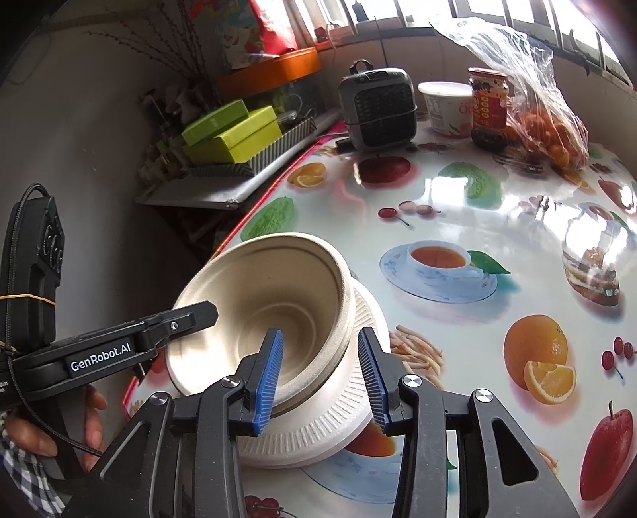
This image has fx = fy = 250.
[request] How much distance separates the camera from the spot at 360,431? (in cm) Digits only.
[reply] 13.2
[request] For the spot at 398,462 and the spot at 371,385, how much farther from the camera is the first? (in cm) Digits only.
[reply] 3.5
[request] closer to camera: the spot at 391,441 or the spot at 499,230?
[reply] spot at 391,441
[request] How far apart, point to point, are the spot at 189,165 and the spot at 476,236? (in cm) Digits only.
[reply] 75.8
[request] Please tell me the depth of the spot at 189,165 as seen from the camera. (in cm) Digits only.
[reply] 63.3
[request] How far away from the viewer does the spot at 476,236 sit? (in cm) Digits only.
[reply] 20.5
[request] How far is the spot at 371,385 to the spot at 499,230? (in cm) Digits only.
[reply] 21.9
